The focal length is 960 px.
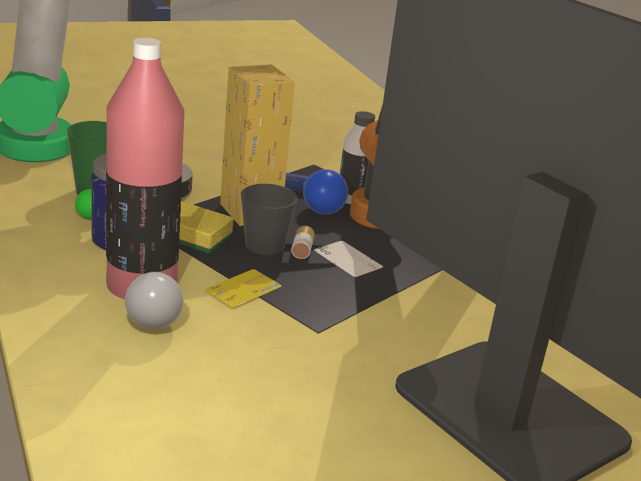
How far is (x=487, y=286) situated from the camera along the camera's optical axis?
3.352ft

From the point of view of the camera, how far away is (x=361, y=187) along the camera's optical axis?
145.0cm

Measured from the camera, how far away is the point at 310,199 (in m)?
1.392

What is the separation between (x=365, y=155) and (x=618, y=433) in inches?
21.72

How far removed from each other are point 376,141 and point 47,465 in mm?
663

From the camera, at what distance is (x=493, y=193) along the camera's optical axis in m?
0.985

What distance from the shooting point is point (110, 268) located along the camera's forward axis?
3.807ft

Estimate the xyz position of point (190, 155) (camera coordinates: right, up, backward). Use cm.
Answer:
(-21.4, 13.9, -156.7)

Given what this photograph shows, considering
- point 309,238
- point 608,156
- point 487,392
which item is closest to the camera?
point 608,156

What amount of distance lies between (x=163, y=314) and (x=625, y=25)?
1.890 feet

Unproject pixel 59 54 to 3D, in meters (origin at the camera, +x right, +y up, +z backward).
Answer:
(-0.395, 0.281, -1.446)

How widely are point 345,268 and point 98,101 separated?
0.690 meters

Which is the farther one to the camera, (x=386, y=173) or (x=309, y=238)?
(x=309, y=238)

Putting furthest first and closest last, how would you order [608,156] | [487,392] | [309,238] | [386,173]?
[309,238]
[386,173]
[487,392]
[608,156]

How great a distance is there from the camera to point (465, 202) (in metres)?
1.020

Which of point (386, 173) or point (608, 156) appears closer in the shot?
point (608, 156)

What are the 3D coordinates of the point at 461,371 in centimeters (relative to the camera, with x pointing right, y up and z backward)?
(16.0, -14.9, -108.7)

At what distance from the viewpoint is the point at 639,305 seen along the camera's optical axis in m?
0.871

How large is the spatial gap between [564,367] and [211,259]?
0.471m

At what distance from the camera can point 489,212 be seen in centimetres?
99.6

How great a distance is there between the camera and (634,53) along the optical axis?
0.820 meters

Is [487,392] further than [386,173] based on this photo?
No

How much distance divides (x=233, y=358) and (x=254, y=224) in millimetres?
244
